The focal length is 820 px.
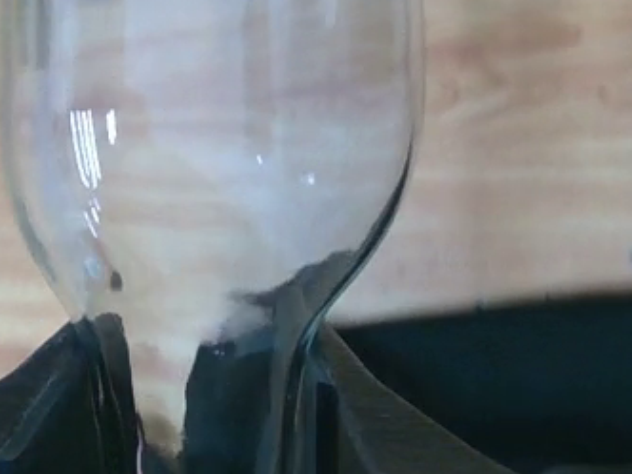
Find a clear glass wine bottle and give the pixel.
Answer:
(216,59)

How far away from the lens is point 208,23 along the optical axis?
13.9 cm

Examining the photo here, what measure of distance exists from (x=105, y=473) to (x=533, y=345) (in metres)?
0.155

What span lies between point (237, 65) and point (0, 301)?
0.215m

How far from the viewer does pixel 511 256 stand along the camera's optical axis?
25.6 cm

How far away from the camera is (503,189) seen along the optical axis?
0.838 feet

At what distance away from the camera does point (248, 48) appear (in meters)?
0.141

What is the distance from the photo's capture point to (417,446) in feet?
0.285

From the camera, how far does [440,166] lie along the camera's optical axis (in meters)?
0.261

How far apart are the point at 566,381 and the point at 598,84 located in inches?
3.38

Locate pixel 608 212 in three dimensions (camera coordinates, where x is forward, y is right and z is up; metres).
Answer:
(0.247, 0.084, 0.007)

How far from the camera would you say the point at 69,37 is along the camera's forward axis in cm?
13.8

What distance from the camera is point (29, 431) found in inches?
3.43

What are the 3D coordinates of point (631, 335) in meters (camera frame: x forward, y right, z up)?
(0.233, 0.085, -0.027)

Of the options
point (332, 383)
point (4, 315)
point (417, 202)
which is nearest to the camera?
point (332, 383)

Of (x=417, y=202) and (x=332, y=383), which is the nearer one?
(x=332, y=383)

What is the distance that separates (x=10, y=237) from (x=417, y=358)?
0.167 meters

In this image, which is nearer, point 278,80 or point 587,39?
point 278,80
